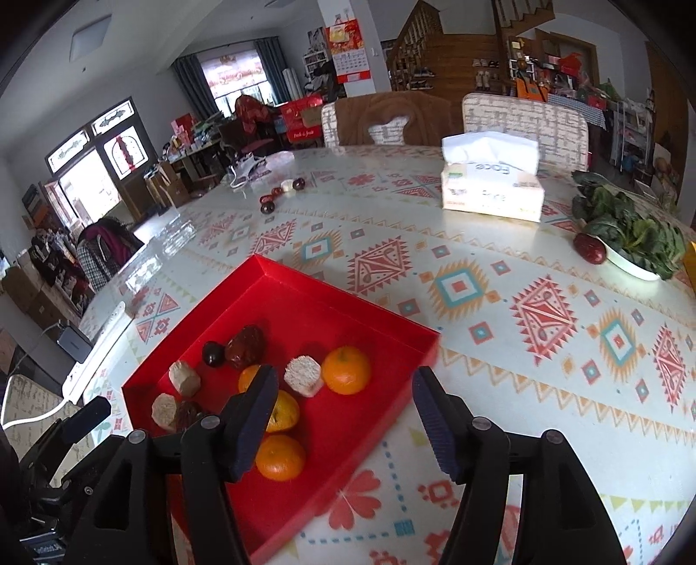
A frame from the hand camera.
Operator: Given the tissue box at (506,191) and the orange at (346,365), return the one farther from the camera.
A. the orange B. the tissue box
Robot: B. the tissue box
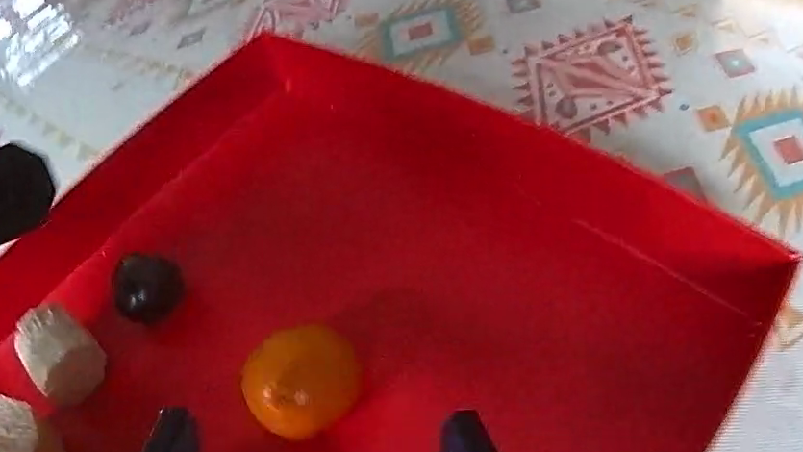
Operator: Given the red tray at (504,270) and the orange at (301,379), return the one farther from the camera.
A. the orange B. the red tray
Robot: B. the red tray
